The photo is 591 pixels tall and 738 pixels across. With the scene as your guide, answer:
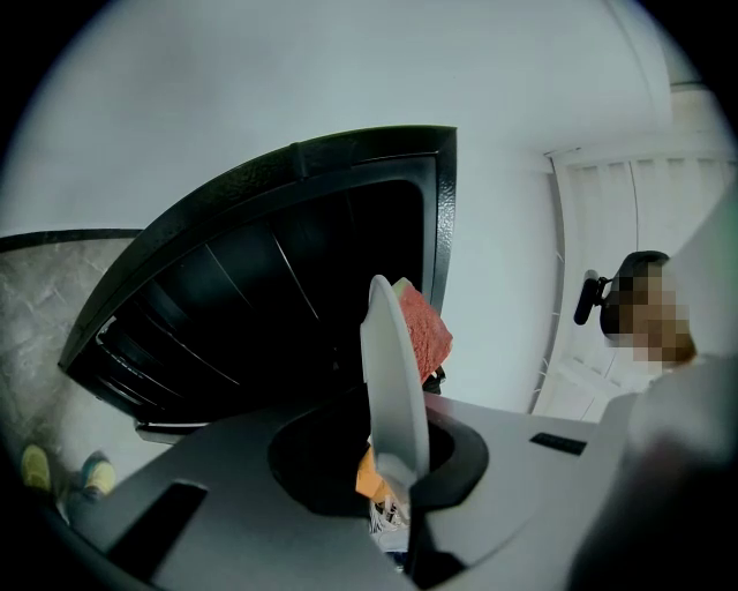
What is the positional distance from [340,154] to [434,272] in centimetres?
13.9

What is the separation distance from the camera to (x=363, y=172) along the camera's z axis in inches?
3.99

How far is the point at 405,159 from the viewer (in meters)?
0.10

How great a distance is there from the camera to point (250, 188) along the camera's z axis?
0.09 metres

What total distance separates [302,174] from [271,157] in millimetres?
21

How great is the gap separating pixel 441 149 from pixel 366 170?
59mm

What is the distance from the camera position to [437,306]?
0.21 meters

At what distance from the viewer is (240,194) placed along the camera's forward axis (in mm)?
85

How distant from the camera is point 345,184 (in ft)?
0.34

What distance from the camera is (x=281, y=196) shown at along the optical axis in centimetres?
9.7

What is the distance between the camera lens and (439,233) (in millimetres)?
149

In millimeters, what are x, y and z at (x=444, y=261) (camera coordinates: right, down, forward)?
(76, -35, 172)

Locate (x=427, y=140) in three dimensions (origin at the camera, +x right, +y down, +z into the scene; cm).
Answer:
(3.8, -10.7, 9.4)

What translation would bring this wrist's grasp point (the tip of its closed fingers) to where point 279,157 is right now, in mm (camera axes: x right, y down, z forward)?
(-62, -133, -31)

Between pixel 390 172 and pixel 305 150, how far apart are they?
5.7 centimetres

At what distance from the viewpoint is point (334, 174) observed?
0.10 m

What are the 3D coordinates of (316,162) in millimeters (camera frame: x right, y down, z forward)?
(-34, -80, 88)

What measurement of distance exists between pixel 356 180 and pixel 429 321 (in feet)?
0.36

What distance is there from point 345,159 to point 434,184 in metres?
0.07
